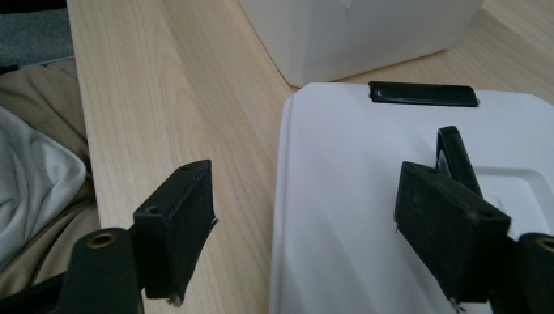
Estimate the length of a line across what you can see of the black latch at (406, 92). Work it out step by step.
Actual size ~ 6.8 cm
Edges: (369, 91), (475, 96)
Apparent size = sqrt((475 - 369)**2 + (96 - 91)**2) = 106 px
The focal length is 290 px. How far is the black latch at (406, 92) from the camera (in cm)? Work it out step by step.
Distance from the camera = focal length * actual size / apparent size = 290 * 6.8 / 106 = 18.6 cm
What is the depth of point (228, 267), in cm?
15.4
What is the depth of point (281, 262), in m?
0.132
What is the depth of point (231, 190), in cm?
17.7
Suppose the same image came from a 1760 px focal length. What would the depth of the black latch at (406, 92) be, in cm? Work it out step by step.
Distance from the camera = focal length * actual size / apparent size = 1760 * 6.8 / 106 = 112.9 cm
